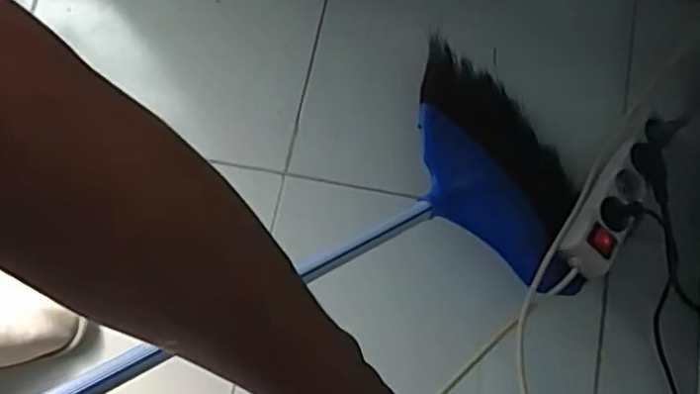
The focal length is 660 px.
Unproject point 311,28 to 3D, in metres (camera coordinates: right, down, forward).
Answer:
(-0.051, -0.225, 0.875)

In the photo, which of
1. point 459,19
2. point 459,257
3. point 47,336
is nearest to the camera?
point 459,257

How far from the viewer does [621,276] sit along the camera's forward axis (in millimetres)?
777

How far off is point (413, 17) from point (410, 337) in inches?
16.57

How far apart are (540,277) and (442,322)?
109 millimetres

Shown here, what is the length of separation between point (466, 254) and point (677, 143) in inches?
10.68

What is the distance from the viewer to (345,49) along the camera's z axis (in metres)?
0.862

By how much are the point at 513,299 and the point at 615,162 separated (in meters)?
0.187

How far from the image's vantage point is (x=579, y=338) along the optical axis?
2.563 ft

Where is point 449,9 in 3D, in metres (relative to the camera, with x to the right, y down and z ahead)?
(0.128, -0.242, 0.849)

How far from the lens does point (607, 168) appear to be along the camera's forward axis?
69.8cm

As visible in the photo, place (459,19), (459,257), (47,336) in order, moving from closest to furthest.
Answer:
1. (459,257)
2. (47,336)
3. (459,19)

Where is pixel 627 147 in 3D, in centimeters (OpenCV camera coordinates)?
(30.0, -5.4, 71.0)

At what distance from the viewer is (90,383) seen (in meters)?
0.428

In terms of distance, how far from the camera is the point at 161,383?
78.3 cm

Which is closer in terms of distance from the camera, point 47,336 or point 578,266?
point 578,266

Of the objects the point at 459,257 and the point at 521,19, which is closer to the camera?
the point at 459,257

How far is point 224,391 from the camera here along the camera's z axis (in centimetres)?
78.4

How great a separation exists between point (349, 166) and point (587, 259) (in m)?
0.301

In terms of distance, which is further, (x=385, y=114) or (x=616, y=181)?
(x=385, y=114)

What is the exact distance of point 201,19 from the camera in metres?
0.876

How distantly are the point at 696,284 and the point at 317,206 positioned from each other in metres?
0.431

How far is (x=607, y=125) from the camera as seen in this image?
771 millimetres
